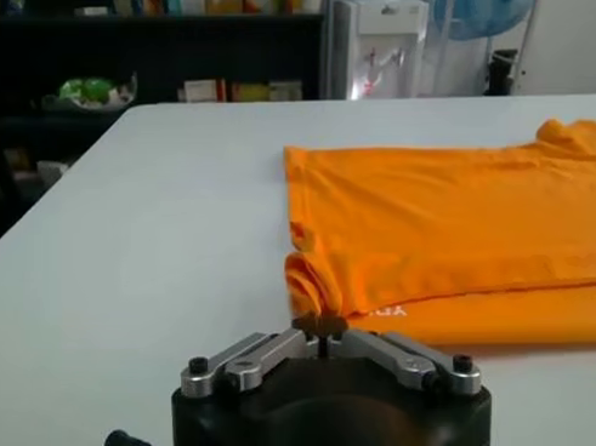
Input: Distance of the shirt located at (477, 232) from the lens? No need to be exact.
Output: Approximately 0.34 m.
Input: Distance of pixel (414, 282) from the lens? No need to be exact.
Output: Approximately 0.28 m.
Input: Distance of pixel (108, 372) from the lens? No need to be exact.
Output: Approximately 0.23 m.
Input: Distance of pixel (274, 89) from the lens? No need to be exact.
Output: Approximately 1.81 m.
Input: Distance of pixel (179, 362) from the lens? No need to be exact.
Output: Approximately 0.23 m.
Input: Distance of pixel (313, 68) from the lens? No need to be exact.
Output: Approximately 1.85 m.
